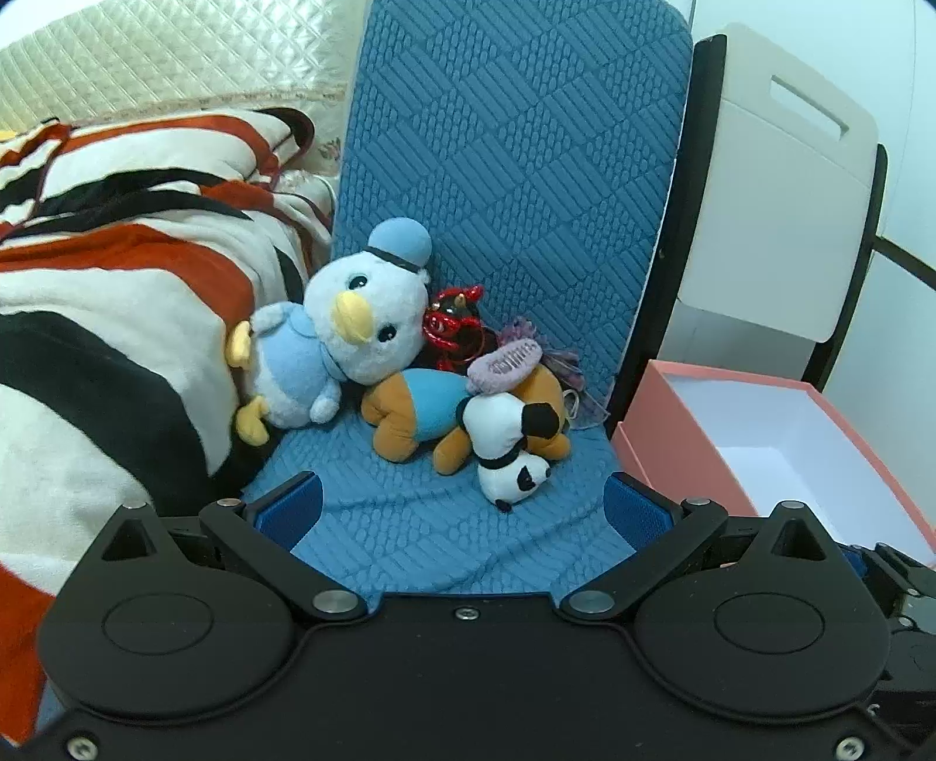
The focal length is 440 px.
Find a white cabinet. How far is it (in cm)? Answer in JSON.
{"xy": [778, 194], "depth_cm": 40.0}
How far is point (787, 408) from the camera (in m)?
0.544
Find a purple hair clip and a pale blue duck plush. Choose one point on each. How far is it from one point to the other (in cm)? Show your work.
Purple hair clip: pixel (502, 363), depth ≈ 44.3 cm
Pale blue duck plush: pixel (346, 327), depth ≈ 41.2 cm
Offset in the image plane ≈ 15.7 cm
Depth offset = 44.3 - 41.2 = 3.1 cm
Straight-line distance = √(offset in the image plane² + depth offset²) = √(15.7² + 3.1²) = 16.0 cm
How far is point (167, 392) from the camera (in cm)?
28.6
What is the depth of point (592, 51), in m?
0.381
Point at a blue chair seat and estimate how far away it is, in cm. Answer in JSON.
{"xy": [468, 527], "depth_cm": 40.5}
